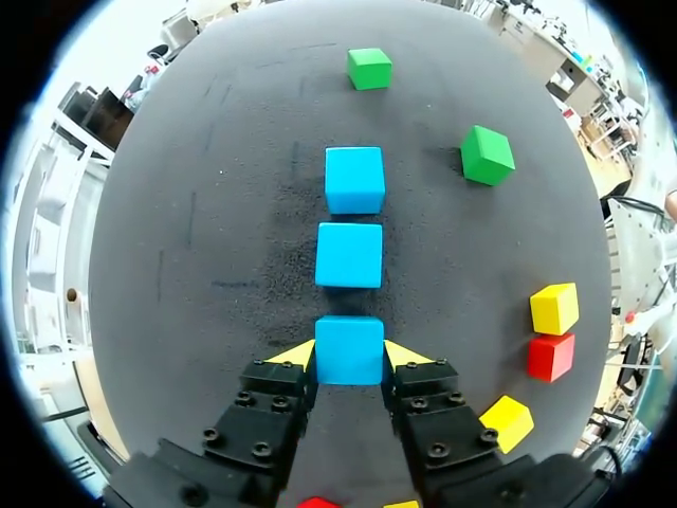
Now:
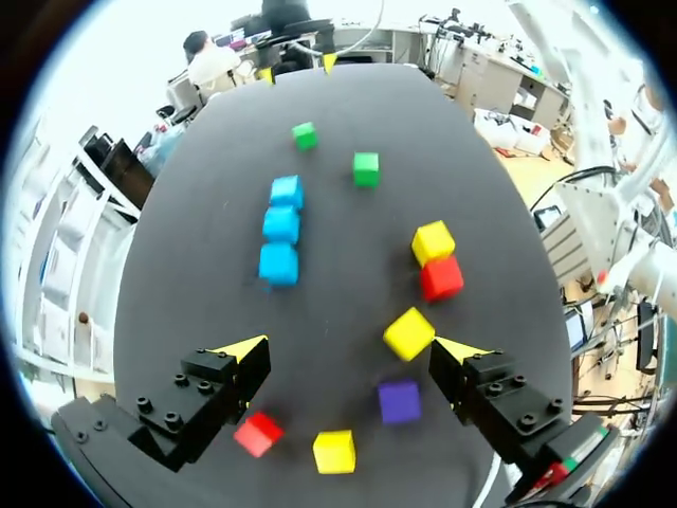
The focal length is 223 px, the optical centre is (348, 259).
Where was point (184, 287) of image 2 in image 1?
[169, 334]
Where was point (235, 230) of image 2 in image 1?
[243, 237]
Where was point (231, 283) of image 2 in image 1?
[249, 346]
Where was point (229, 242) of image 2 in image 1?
[233, 263]
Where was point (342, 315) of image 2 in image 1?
hidden
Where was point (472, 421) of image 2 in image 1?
on the gripper
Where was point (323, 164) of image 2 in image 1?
[405, 121]
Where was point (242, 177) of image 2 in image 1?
[252, 125]
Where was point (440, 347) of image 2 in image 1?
on the gripper
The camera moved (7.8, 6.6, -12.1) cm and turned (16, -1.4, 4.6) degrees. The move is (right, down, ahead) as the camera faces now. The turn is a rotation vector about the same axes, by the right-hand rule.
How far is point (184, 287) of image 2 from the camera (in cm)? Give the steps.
In image 1: (169, 334)
Lens distortion: too large to triangulate
Estimated depth ≈ 22.5 cm
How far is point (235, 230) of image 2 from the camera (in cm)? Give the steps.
In image 1: (243, 237)
Lens distortion: too large to triangulate
Estimated depth ≈ 25.5 cm
